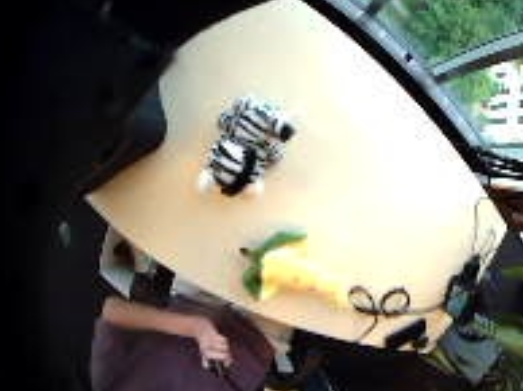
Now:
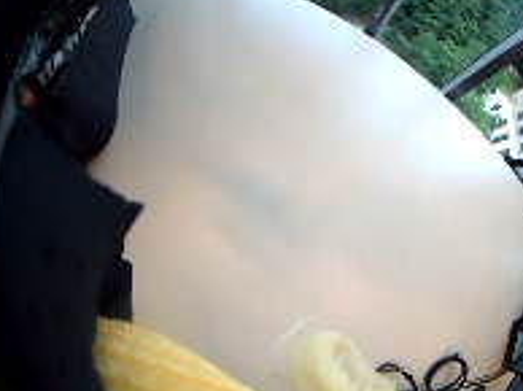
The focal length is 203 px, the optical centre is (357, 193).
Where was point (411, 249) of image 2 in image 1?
[370, 217]
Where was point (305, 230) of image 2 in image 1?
[304, 205]
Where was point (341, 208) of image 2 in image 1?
[326, 192]
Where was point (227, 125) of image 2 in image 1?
hidden
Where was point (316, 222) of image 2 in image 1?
[311, 200]
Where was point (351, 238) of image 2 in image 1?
[332, 210]
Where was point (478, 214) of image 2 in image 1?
[423, 196]
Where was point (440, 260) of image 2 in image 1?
[390, 225]
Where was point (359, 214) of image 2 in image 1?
[338, 195]
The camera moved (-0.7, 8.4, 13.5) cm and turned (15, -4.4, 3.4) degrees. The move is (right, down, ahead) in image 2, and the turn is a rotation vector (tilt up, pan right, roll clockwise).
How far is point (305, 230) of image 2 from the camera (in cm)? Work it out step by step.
Match in image 1: (304, 205)
Lens distortion: small
Without the rotation = (304, 205) rotated by (-15, 4.4, -3.4) degrees = (321, 263)
Shift in y = 263 - 230 = 33 px
Pixels from centre = 263 - 193 = 70 px
Depth = (focal length × move down - pixels from centre × move ahead) / shift = (203 × 8.4 - 70 × 13.5) / 33 = (1705.2 - 945) / 33 = 760.2 / 33 = 23.0 cm
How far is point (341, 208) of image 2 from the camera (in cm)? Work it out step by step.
Match in image 1: (326, 192)
Lens distortion: small
Without the rotation = (326, 192) rotated by (-15, 4.4, -3.4) degrees = (343, 248)
Shift in y = 248 - 208 = 40 px
Pixels from centre = 248 - 193 = 55 px
Depth = (focal length × move down - pixels from centre × move ahead) / shift = (203 × 8.4 - 55 × 13.5) / 40 = (1705.2 - 742.5) / 40 = 962.7 / 40 = 24.1 cm
